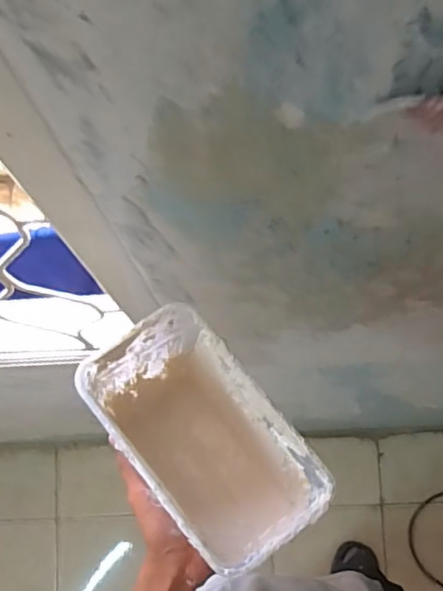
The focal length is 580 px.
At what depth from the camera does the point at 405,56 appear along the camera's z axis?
1.180 ft

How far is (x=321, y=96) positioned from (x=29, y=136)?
18.6cm

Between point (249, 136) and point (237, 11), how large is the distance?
9.7 centimetres

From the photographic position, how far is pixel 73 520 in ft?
5.201

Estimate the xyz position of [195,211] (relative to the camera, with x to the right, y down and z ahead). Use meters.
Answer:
(-0.020, -0.061, 0.508)

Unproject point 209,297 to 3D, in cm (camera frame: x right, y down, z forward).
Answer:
(-1.3, 0.9, 67.3)

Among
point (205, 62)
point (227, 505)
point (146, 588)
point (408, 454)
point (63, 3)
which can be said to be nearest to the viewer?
point (63, 3)

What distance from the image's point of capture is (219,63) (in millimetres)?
365

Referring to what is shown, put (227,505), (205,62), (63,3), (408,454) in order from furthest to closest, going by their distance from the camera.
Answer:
1. (408,454)
2. (227,505)
3. (205,62)
4. (63,3)

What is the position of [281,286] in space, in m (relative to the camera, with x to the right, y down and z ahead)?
(0.065, -0.003, 0.649)

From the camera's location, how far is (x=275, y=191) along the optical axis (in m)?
0.482

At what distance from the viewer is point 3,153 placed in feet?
1.395

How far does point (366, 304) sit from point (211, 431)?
268 mm

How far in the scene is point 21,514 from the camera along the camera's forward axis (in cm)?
159.1

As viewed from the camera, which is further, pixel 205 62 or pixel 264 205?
pixel 264 205

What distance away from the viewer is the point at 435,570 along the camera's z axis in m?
1.379

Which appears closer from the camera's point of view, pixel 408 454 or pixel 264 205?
pixel 264 205

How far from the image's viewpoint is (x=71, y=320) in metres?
0.839

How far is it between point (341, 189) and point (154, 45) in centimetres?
18.7

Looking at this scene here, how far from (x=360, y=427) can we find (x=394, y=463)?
182mm

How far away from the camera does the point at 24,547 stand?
5.100ft

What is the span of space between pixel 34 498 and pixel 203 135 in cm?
146.6
